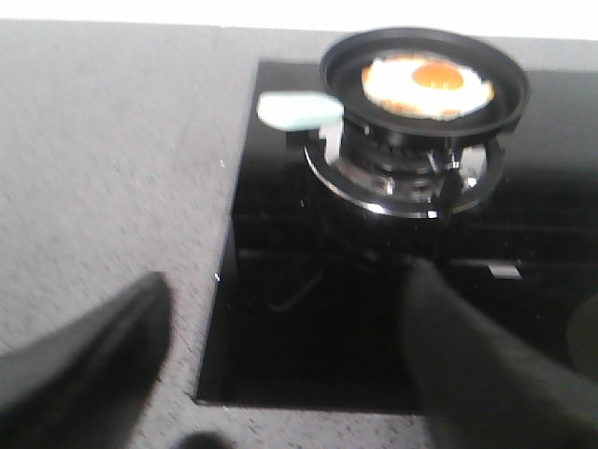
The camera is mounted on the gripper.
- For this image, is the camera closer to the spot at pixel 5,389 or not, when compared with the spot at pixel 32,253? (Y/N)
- Y
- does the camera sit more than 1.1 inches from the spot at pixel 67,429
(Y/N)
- Y
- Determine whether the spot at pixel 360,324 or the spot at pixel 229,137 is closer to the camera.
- the spot at pixel 360,324
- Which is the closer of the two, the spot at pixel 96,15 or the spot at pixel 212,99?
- The spot at pixel 212,99, by the look of it.
